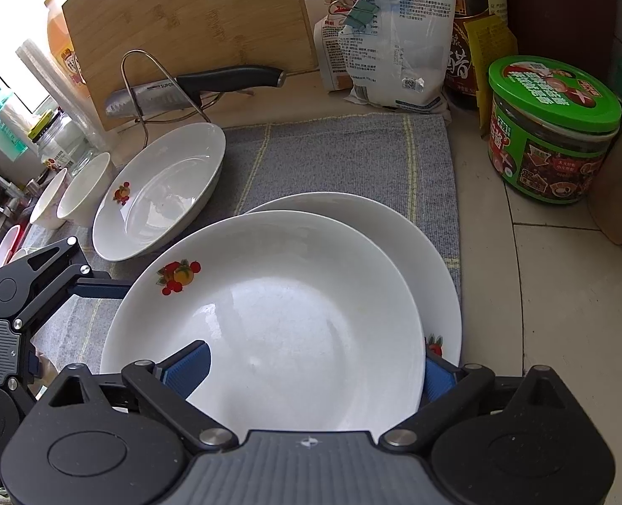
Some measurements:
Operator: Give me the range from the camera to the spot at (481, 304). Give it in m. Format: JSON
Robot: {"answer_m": 0.167}
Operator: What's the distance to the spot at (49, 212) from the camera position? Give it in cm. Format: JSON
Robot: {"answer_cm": 35.2}
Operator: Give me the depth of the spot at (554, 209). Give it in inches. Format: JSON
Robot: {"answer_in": 7.0}
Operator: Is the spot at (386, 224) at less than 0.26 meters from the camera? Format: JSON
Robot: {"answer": true}
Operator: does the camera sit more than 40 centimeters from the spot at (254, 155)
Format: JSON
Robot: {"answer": false}
